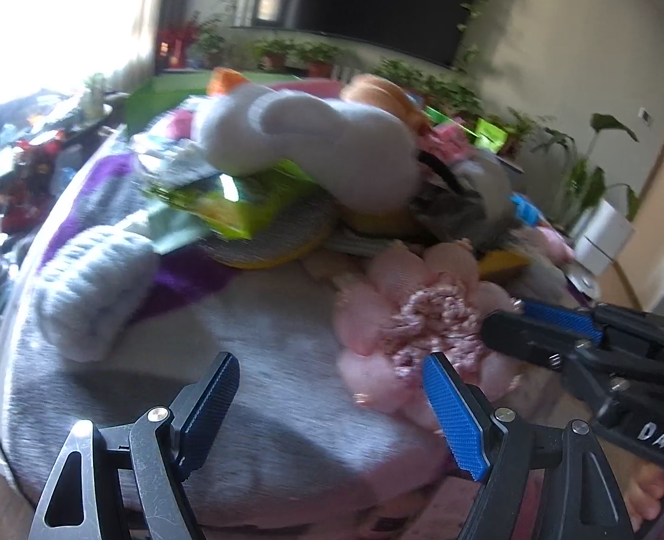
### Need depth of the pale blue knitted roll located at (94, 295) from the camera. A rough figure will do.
roughly 0.08 m

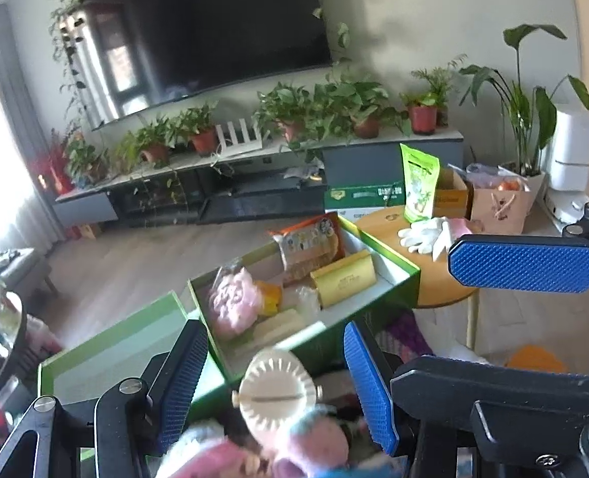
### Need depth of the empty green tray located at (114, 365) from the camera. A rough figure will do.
roughly 0.39 m

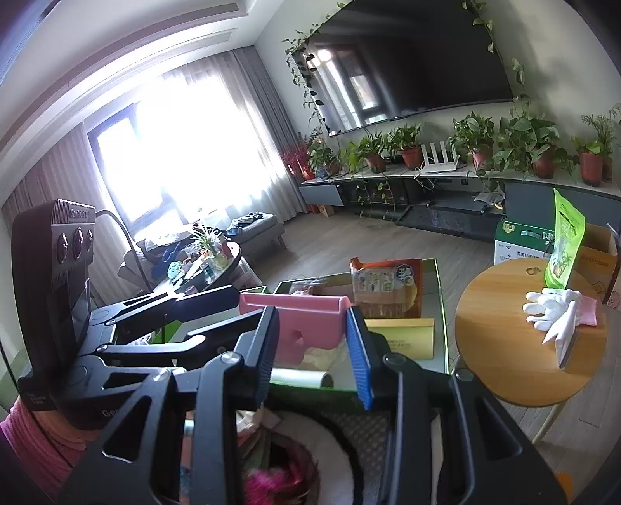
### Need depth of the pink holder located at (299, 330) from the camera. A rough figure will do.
roughly 0.14 m

